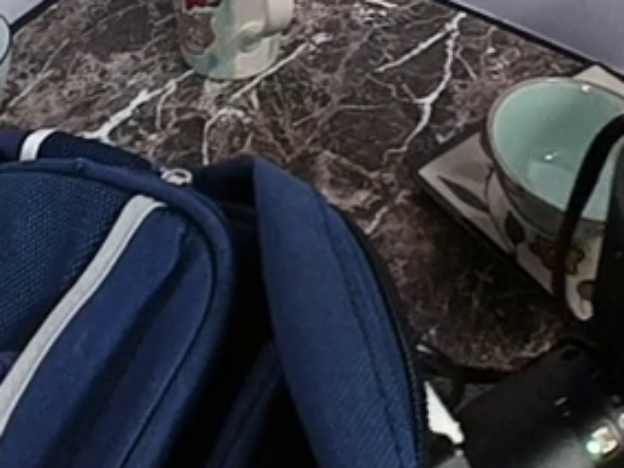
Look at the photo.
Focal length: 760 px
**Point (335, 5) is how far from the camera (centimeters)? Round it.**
61 centimeters

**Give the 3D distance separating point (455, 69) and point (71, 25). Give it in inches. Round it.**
12 inches

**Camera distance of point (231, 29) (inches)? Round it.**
20 inches

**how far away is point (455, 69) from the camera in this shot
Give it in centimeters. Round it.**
57 centimeters

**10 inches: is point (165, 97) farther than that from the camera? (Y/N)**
Y

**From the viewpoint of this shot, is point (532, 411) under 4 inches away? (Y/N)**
N

